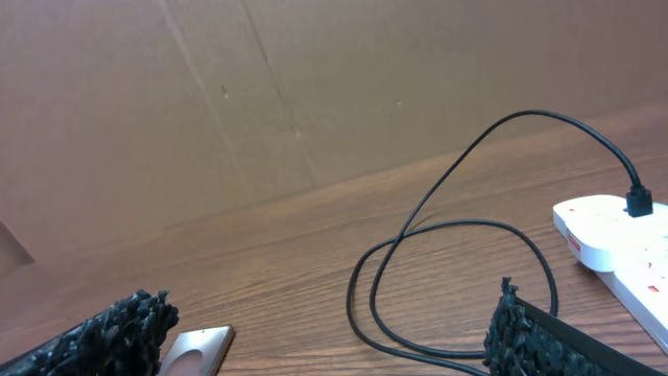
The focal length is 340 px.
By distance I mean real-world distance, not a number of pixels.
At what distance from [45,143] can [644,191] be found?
3.208 feet

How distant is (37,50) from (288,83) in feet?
1.598

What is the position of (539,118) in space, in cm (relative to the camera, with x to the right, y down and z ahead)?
(34.1, -11.1, 55.1)

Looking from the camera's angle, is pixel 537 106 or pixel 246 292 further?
pixel 537 106

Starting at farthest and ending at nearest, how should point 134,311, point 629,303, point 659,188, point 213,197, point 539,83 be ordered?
point 213,197
point 539,83
point 659,188
point 629,303
point 134,311

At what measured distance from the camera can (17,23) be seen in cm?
61.5

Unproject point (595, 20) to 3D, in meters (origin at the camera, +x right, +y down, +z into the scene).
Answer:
(0.383, -0.241, 0.486)

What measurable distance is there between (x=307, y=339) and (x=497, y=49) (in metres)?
0.497

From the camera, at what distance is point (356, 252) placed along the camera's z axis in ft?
1.443

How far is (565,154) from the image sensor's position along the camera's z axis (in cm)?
46.9

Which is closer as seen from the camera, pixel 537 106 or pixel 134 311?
pixel 134 311

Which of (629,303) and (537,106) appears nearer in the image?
(629,303)

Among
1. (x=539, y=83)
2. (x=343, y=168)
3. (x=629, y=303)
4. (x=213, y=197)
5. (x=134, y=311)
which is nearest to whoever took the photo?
(x=134, y=311)

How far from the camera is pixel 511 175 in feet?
1.539

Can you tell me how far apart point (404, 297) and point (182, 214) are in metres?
0.579

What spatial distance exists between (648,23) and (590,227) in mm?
415

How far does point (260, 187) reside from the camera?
693 mm

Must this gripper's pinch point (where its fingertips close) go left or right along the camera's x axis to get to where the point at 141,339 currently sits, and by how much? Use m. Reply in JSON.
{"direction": "left", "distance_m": 0.046}

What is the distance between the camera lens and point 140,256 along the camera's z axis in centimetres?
67.5

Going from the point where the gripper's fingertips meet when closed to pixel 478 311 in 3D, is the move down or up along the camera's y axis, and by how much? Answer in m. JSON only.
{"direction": "down", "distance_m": 0.077}

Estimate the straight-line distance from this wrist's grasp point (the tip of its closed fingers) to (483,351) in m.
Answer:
0.228

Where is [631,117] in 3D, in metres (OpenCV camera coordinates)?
(0.444, -0.102, 0.494)

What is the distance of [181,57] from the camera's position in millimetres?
601

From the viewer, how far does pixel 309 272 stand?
438mm

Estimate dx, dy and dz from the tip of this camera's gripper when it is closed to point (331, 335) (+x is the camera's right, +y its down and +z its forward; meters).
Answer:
(0.001, 0.113, 0.239)

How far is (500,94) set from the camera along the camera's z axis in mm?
549

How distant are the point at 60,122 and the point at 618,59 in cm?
101.2
